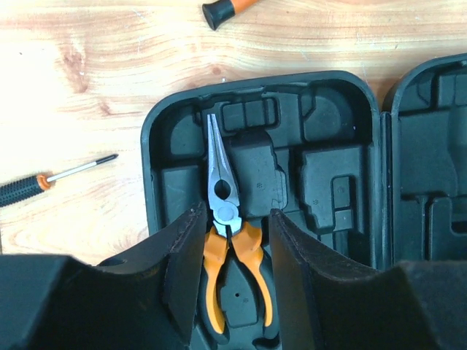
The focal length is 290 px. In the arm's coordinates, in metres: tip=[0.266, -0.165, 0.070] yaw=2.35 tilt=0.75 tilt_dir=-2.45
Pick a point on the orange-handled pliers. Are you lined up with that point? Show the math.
Orange-handled pliers: at (223, 193)
Where the gripper would land if lowered vertically: (234, 204)
Offset right in the image ≈ -0.006 m
Offset up in the image ≈ 0.006 m
Image right, in the arm's axes = (cos(yaw), sin(yaw)) = (cos(2.35), sin(2.35)) = (-0.703, 0.711)
Image up, in the arm's axes = (-sin(yaw), cos(yaw)) = (-0.711, -0.703)
Move = offset right × image right + offset up × image up = -0.006 × (-0.703, 0.711) + 0.006 × (-0.711, -0.703) = (0.000, -0.008) m
Target = tip + move = (0.266, -0.165) + (0.000, -0.008) = (0.266, -0.173) m
Length of the move = √(0.000² + (-0.008)²) = 0.008 m
Lined up (within 0.02 m)? 0.008 < 0.02, so yes
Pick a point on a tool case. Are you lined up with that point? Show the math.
Tool case: at (149, 146)
Where the gripper would land if lowered vertically: (234, 204)
Offset right in the image ≈ -0.048 m
Offset up in the image ≈ 0.034 m
Image right, in the arm's axes = (cos(yaw), sin(yaw)) = (cos(2.35), sin(2.35)) = (-0.703, 0.711)
Image up, in the arm's axes = (-sin(yaw), cos(yaw)) = (-0.711, -0.703)
Move = offset right × image right + offset up × image up = -0.048 × (-0.703, 0.711) + 0.034 × (-0.711, -0.703) = (0.010, -0.058) m
Target = tip + move = (0.266, -0.165) + (0.010, -0.058) = (0.276, -0.223) m
Length of the move = √(0.010² + (-0.058)²) = 0.059 m
Lined up (within 0.02 m)? 0.059 ≥ 0.02, so no
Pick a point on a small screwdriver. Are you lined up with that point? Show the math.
Small screwdriver: at (44, 182)
Where the gripper would land if lowered vertically: (234, 204)
Offset right in the image ≈ -0.124 m
Offset up in the image ≈ 0.008 m
Image right, in the arm's axes = (cos(yaw), sin(yaw)) = (cos(2.35), sin(2.35)) = (-0.703, 0.711)
Image up, in the arm's axes = (-sin(yaw), cos(yaw)) = (-0.711, -0.703)
Move = offset right × image right + offset up × image up = -0.124 × (-0.703, 0.711) + 0.008 × (-0.711, -0.703) = (0.081, -0.094) m
Target = tip + move = (0.266, -0.165) + (0.081, -0.094) = (0.347, -0.259) m
Length of the move = √(0.081² + (-0.094)²) = 0.124 m
Lined up (within 0.02 m)? 0.124 ≥ 0.02, so no
